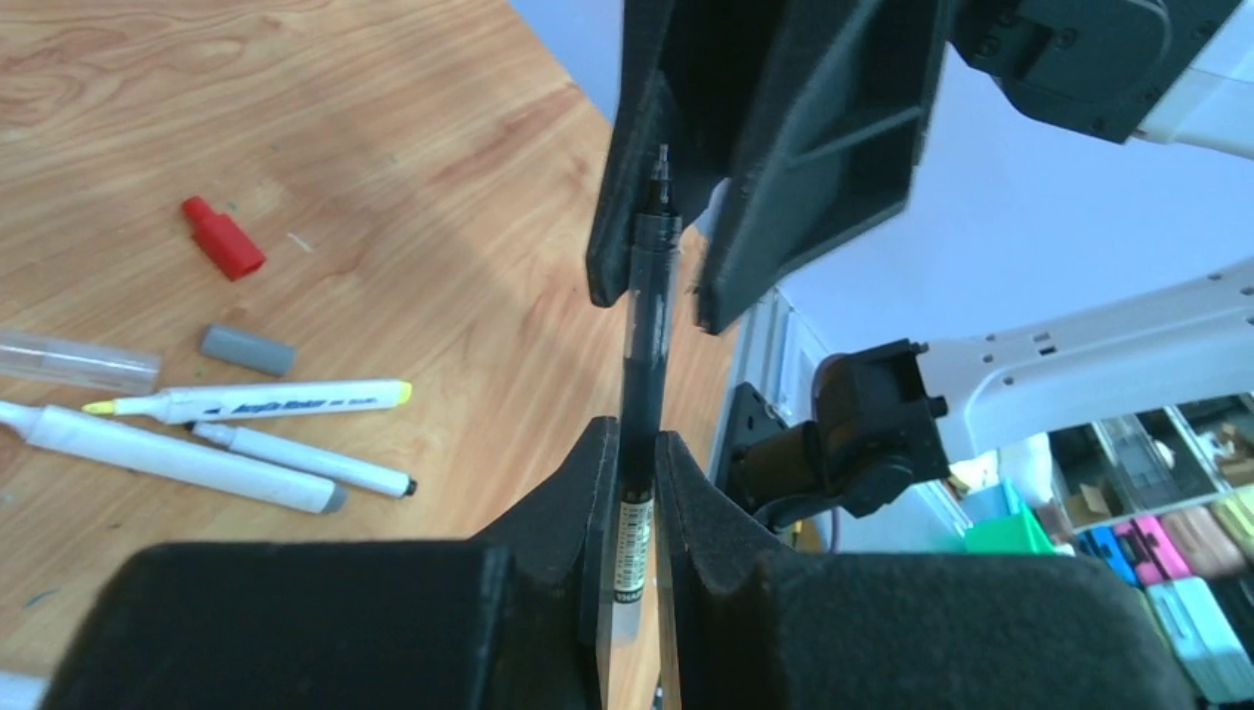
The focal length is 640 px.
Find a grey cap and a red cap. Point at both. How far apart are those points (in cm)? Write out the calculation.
Grey cap: pixel (232, 346), depth ≈ 23.5 cm
Red cap: pixel (224, 243), depth ≈ 24.7 cm
Gap in the image plane ≈ 4.3 cm
Depth gap = 24.7 − 23.5 = 1.2 cm
Distance = √(gap in the image plane² + depth gap²) = √(4.3² + 1.2²) = 4.5 cm
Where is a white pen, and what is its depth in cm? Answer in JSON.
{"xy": [181, 406], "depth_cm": 21.2}
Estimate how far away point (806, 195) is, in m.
0.141
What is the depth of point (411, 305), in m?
0.317
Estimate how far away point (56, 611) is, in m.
0.175
